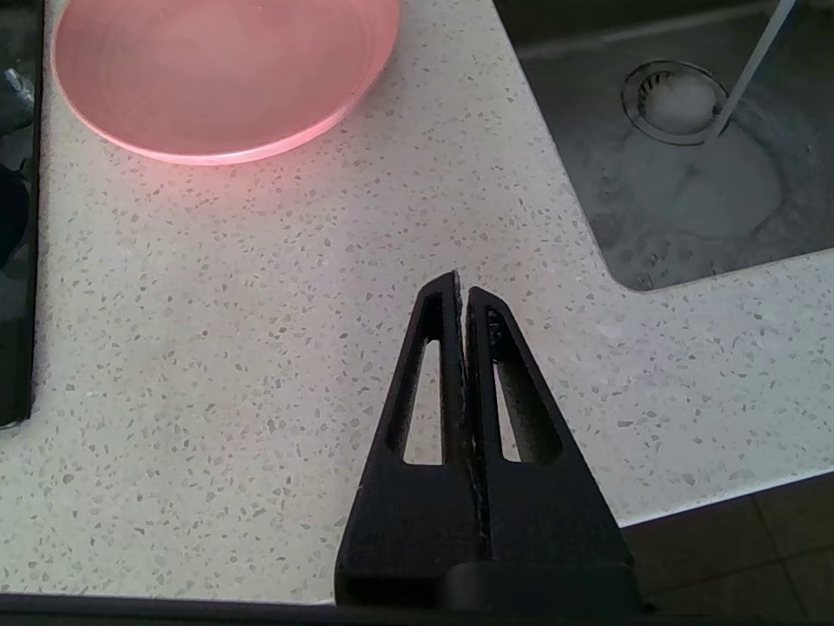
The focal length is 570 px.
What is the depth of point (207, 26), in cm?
36.3
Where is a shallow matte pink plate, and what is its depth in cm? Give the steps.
Position in the image: (219, 69)
Edges: (57, 83), (374, 83)
Size in pixels = 374 - 57 = 317 px
Physical size ≈ 17.4 cm
Distance = focal length * physical size / size in pixels = 570 * 17.4 / 317 = 31.3 cm
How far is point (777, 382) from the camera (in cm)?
26.0
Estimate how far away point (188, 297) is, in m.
0.284
